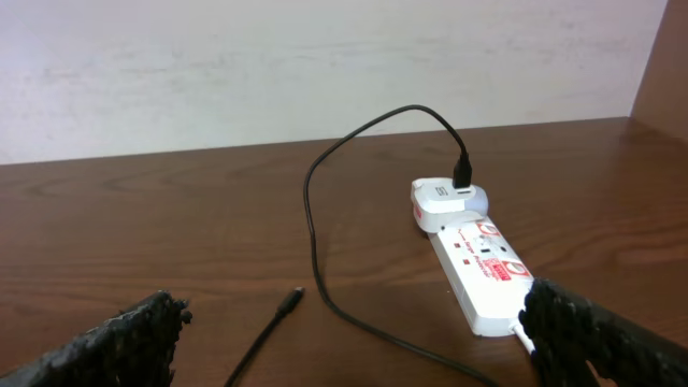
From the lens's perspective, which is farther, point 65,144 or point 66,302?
point 65,144

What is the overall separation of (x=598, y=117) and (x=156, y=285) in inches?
29.37

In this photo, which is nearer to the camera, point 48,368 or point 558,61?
point 48,368

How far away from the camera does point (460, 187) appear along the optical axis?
34.9 cm

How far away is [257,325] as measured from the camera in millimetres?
291

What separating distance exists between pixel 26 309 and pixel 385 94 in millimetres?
523

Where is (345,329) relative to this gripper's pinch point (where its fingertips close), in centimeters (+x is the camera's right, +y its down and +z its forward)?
(0.4, 7.7, 18.8)

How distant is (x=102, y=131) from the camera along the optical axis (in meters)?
0.578

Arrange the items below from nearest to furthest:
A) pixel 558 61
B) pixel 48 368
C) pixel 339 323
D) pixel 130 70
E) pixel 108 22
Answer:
pixel 48 368 → pixel 339 323 → pixel 108 22 → pixel 130 70 → pixel 558 61

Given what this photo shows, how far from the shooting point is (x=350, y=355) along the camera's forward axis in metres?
0.263

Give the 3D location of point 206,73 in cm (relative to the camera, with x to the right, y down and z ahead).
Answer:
(-20.8, -18.4, 54.1)

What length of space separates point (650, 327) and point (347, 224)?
278 millimetres

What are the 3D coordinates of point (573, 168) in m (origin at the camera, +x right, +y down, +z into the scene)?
(0.326, -0.033, 0.485)

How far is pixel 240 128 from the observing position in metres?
0.591

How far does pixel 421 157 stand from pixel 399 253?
22.3 cm

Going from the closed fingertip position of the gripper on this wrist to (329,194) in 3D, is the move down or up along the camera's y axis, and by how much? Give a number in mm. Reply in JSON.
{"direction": "up", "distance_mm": 32}

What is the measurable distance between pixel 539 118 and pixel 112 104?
72.7 centimetres

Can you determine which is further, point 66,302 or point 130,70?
point 130,70

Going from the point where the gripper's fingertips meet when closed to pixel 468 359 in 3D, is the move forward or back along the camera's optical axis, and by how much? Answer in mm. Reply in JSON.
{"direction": "forward", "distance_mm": 160}

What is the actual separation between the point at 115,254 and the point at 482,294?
37.4 cm

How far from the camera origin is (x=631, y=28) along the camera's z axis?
55.2cm

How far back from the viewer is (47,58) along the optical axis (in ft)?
1.695

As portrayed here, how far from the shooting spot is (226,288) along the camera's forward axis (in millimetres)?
329

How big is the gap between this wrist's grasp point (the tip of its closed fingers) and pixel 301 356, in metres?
0.195

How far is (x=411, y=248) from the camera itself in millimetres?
363

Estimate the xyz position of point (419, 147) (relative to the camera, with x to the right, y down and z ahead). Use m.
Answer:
(0.128, -0.071, 0.567)

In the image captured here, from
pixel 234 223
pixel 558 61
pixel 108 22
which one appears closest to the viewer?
pixel 234 223
